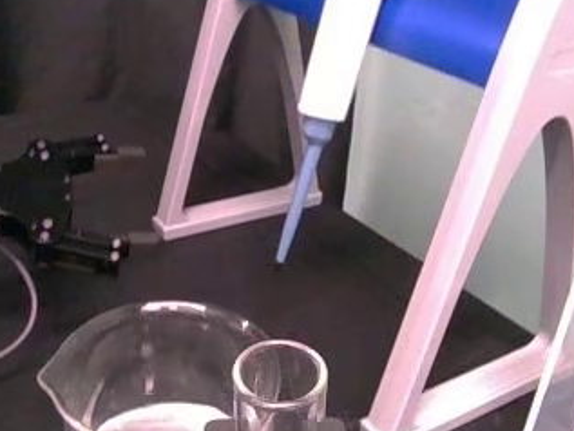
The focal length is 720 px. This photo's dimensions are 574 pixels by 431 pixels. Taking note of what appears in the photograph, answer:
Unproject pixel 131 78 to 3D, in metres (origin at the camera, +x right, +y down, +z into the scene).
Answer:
(-0.201, -0.176, 0.905)

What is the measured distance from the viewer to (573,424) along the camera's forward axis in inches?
15.78

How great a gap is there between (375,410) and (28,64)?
24.36 inches

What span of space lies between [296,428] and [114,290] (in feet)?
1.373

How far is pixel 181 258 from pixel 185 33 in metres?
0.415

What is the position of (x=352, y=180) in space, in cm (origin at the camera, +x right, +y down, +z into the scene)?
(9.7, -5.4, 110.2)

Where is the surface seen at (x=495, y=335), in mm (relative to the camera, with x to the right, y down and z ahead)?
(149, 87, 530)

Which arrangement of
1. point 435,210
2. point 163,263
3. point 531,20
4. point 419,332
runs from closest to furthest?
1. point 531,20
2. point 419,332
3. point 163,263
4. point 435,210

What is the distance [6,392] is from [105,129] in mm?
438

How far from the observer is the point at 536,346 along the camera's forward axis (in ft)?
1.612

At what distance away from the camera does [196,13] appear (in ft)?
2.929

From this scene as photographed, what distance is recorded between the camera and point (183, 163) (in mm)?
589

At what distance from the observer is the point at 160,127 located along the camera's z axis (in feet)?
2.718

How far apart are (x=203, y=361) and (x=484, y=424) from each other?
7.93 inches

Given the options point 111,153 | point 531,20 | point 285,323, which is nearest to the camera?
point 531,20

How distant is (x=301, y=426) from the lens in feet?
0.445

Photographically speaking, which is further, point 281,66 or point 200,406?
point 281,66

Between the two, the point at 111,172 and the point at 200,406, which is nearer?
the point at 200,406

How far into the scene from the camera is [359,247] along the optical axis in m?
0.625

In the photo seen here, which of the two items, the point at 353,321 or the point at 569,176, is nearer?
the point at 569,176

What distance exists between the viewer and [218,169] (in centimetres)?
73.7

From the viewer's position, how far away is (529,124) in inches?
13.81

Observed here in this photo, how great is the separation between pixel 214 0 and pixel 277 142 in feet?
1.670
